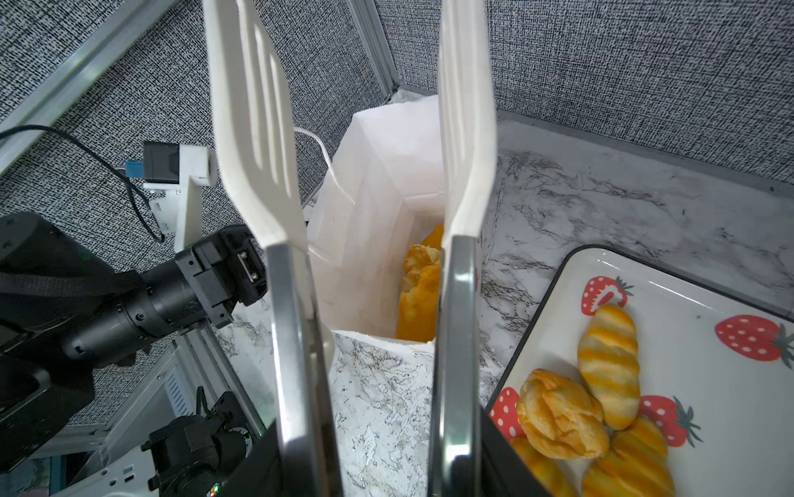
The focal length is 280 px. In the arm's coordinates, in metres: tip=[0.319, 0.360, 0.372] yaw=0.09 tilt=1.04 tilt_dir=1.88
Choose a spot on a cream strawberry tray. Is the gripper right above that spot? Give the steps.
Cream strawberry tray: pixel (699, 353)
Spot straight below the gripper: (381, 397)
Offset right in the image: about 0.267 m
Offset up in the image: about 0.049 m
Image right, in the arm's axes = (cos(yaw), sin(yaw)) = (cos(0.09), sin(0.09)) = (0.996, 0.090)
Image up, in the arm's axes = (-sin(yaw), cos(yaw)) = (-0.090, 0.996)
Move = offset right * image right + offset up * image up = 0.267 * (0.996, 0.090) + 0.049 * (-0.090, 0.996) = (0.262, 0.073) m
New position = tip + move = (0.319, 0.360) + (0.262, 0.073) = (0.581, 0.433) m
Length of the move = sqrt(0.262^2 + 0.073^2) = 0.272 m
Lined up (within 0.02 m)? 0.272 >= 0.02, so no
